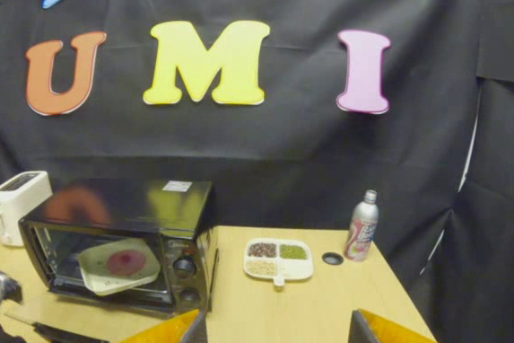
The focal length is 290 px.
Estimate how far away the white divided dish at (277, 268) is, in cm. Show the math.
Actual size ~ 15.3 cm
Opposite edges: (243, 263), (311, 263)
Size in pixels = 311 - 243 = 68 px
Depth = focal length * actual size / size in pixels = 290 * 15.3 / 68 = 65.2 cm
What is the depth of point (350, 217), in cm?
87.2
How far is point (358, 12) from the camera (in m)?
0.620
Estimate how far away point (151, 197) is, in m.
0.485
